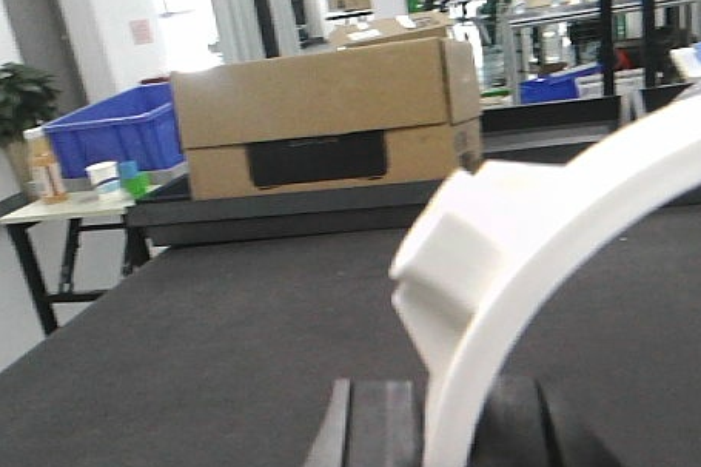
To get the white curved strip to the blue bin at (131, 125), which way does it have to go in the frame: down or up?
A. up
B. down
A. up

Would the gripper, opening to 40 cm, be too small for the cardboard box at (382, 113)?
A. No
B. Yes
A. No

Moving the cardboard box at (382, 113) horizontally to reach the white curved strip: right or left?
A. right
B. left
A. right

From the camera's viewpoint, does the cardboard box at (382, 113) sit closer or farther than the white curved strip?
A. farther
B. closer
A. farther

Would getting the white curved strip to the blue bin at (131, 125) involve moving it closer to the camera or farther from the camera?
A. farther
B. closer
A. farther

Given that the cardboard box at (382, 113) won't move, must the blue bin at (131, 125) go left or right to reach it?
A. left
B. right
B. right

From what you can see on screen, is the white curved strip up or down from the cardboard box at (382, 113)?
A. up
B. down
B. down

